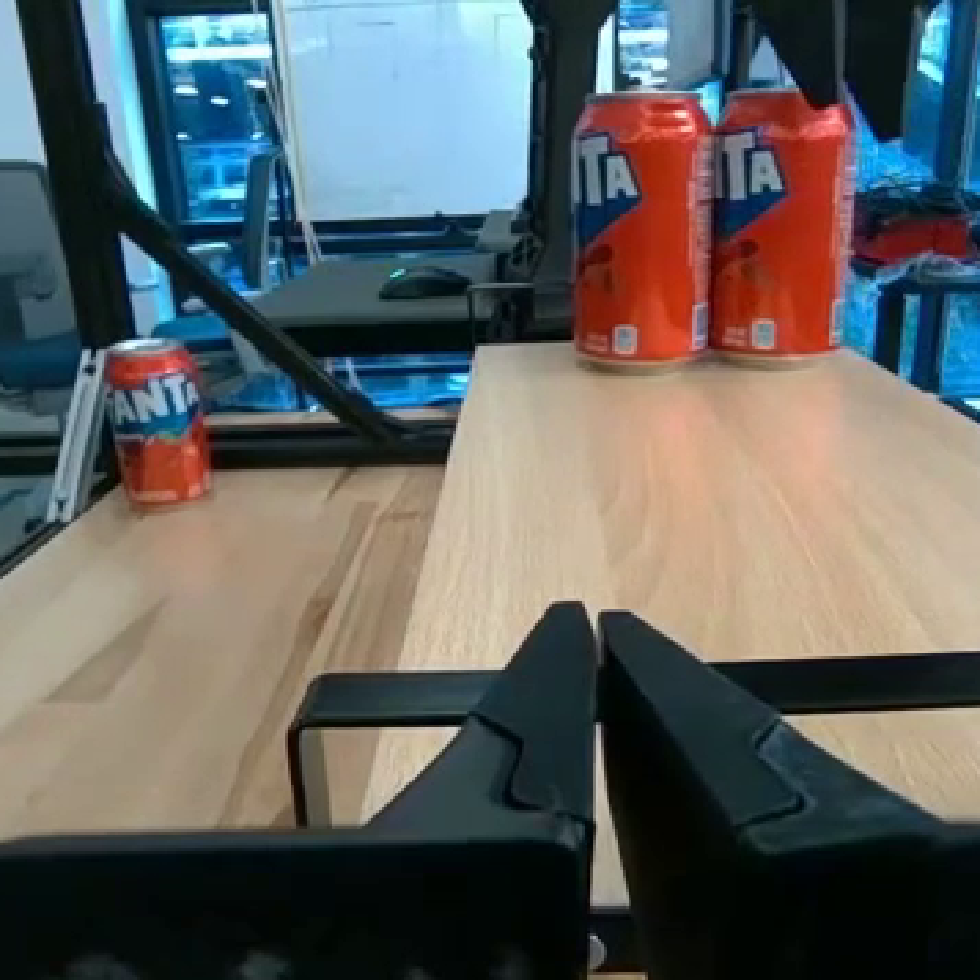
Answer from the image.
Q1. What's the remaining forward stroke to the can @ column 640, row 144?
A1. 0.323m

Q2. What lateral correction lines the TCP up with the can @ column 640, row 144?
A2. right 0.039m

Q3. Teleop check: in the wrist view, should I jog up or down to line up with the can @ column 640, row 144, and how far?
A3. up 0.061m

